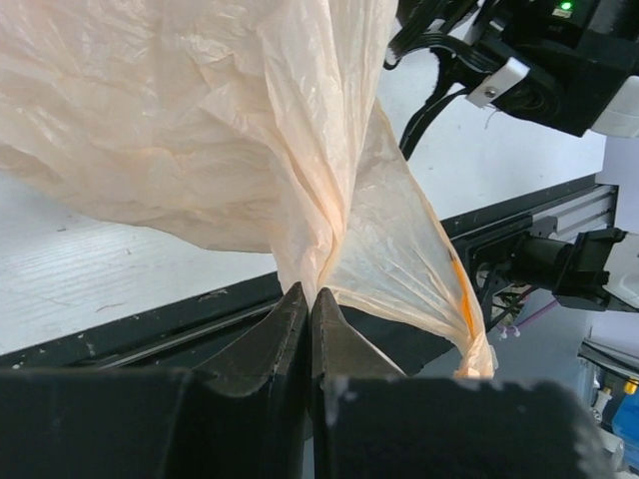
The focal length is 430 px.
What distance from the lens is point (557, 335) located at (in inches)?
27.57

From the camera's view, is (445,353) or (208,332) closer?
(208,332)

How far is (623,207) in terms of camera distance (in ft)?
2.324

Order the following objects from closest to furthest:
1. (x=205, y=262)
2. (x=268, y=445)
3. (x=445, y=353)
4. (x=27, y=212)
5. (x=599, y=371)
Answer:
(x=268, y=445)
(x=27, y=212)
(x=205, y=262)
(x=445, y=353)
(x=599, y=371)

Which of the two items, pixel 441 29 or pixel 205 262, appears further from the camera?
pixel 205 262

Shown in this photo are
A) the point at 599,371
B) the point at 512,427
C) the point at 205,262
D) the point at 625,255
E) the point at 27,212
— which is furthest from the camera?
the point at 599,371

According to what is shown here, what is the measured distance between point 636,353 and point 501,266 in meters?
0.429

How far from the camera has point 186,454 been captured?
0.037 meters

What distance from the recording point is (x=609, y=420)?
96.2 cm

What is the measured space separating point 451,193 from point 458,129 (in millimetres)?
66

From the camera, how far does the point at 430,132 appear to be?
0.416 meters

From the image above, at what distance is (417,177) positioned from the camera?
16.48 inches

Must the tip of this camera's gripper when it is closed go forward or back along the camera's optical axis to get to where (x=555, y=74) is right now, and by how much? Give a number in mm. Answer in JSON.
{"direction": "forward", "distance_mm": 51}

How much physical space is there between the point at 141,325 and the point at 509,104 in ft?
0.844

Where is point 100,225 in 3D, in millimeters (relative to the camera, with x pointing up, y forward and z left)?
(9, 259, 131)

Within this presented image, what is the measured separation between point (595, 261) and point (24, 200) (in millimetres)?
494

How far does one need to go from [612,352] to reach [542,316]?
229 millimetres

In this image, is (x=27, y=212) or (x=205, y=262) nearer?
(x=27, y=212)

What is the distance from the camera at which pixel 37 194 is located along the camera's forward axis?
0.237 meters

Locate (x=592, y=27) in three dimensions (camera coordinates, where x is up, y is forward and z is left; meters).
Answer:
(0.095, 0.190, -0.122)

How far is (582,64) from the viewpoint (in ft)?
0.624

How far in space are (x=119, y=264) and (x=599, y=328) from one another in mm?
836

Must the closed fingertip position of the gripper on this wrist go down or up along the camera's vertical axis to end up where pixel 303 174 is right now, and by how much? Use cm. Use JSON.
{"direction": "up", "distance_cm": 4.0}

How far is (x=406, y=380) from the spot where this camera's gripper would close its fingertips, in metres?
0.118

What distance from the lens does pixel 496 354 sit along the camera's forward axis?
584mm

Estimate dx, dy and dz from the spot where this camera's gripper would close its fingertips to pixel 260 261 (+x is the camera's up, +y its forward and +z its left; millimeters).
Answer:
(2, 182, 43)

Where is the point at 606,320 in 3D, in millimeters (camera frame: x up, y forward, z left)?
(-149, 772, -526)
